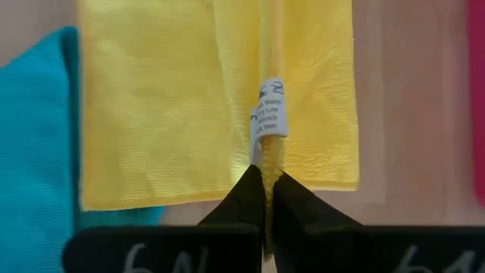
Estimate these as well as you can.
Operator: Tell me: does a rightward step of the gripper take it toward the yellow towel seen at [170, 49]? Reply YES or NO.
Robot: NO
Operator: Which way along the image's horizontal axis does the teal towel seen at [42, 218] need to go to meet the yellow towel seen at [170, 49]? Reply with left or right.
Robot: Right
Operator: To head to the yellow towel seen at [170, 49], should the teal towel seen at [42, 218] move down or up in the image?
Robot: Up
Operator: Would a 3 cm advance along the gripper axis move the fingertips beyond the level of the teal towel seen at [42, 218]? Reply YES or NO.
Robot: NO
